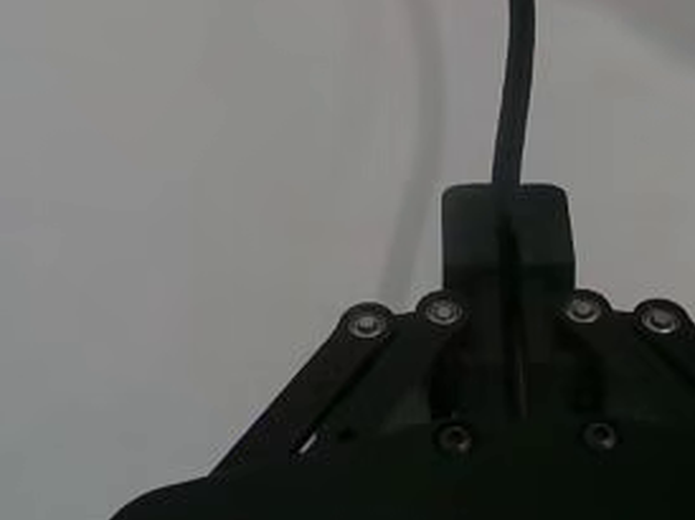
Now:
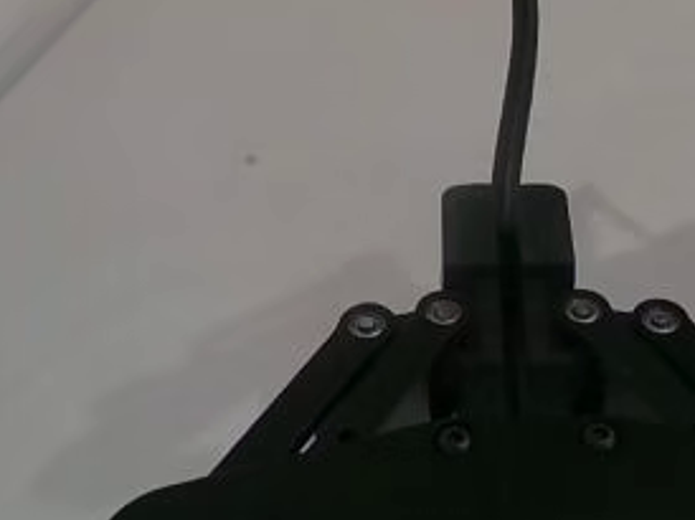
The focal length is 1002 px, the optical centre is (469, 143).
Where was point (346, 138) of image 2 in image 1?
out of view
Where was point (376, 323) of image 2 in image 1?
on the gripper
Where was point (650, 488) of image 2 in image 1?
on the gripper
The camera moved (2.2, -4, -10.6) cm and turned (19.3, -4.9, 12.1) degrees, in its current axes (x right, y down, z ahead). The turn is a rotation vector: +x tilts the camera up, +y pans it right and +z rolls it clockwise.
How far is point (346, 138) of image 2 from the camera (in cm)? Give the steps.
Match in image 1: out of view, so can't triangulate
Depth by eye ≈ 44.5 cm
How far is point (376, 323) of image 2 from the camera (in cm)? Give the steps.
Match in image 1: it moves with the camera, so can't triangulate
Depth by eye ≈ 15.4 cm
